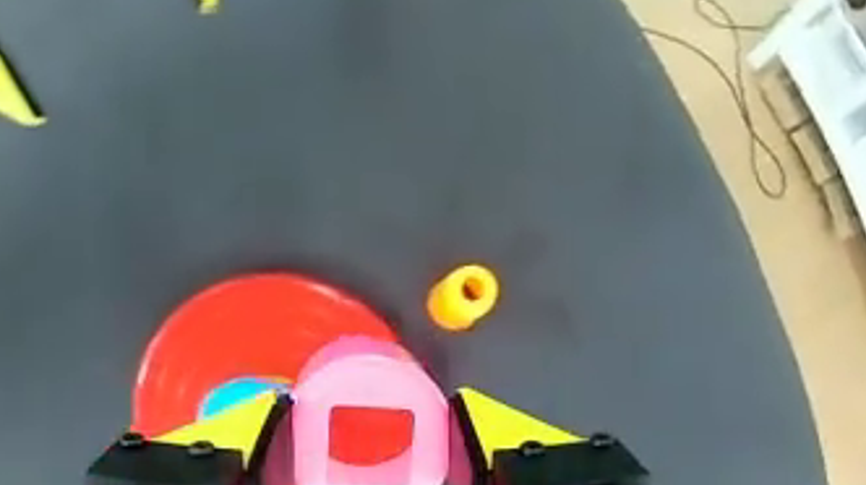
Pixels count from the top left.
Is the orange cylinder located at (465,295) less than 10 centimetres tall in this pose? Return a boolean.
True
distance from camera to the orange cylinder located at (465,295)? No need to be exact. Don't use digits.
Thirty centimetres.
